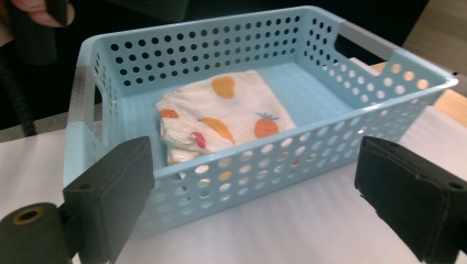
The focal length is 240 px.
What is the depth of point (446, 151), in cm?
24.7
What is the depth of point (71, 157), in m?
0.138
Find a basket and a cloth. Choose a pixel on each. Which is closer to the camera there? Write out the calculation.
Basket: at (347, 101), depth ≈ 29.7 cm
Cloth: at (224, 111), depth ≈ 26.7 cm
Compare the depths: 26.7 < 29.7
Answer: cloth
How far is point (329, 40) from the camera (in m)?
0.306
